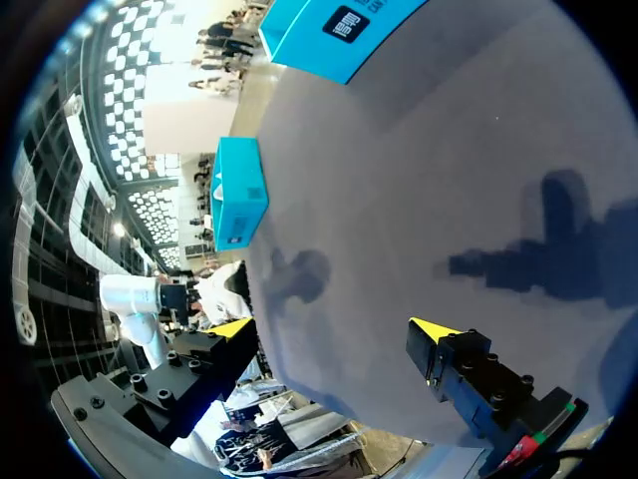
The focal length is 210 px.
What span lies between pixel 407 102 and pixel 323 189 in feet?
0.706

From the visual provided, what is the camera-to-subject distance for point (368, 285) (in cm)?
31.4

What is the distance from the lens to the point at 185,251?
6.090 metres

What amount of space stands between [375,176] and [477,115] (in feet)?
0.537

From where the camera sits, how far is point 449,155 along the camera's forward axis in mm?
189

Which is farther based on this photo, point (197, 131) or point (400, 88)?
point (197, 131)

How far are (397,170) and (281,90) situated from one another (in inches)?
19.81

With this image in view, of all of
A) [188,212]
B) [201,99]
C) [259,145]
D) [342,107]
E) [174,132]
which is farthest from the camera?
[188,212]

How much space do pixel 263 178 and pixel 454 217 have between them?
58.2 cm

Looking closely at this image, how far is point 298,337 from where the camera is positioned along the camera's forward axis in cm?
55.2

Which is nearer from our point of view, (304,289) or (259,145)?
(304,289)

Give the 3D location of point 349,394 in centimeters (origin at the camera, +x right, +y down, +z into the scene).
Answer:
(3.7, 33.7, 38.6)

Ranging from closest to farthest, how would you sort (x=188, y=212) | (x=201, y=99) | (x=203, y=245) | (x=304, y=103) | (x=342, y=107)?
1. (x=342, y=107)
2. (x=304, y=103)
3. (x=201, y=99)
4. (x=188, y=212)
5. (x=203, y=245)

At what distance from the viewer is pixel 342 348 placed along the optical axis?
38.7 cm

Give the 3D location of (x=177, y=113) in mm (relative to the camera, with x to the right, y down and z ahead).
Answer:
(-3911, -3326, 3391)

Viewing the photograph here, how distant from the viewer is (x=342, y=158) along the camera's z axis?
0.326m

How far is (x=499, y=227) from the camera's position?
0.156 meters

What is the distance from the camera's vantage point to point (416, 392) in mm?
246

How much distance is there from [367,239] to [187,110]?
5939 millimetres

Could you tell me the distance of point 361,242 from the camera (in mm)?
317

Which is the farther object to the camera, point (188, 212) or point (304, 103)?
point (188, 212)

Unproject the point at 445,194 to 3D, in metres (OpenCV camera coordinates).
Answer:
(0.123, -0.056, 0.202)
